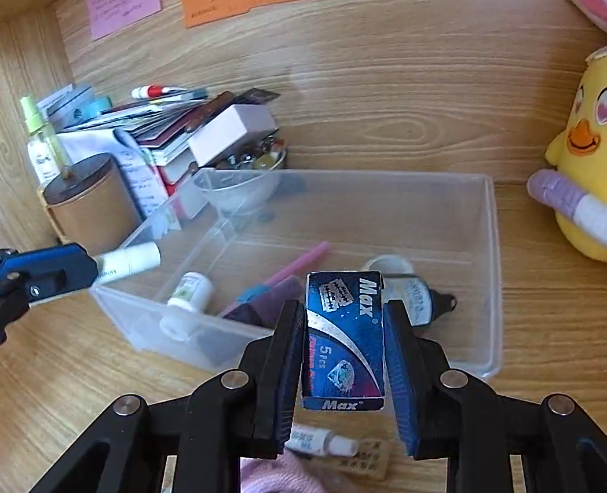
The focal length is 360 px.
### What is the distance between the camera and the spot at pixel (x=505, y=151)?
320mm, roughly.

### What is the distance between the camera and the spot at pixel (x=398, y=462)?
166mm, roughly.

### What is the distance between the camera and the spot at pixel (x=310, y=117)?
376mm, roughly.

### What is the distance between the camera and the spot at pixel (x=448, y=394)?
68mm, roughly.

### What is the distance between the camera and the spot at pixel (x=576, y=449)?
45mm, roughly.

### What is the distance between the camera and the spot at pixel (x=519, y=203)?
308mm, roughly.

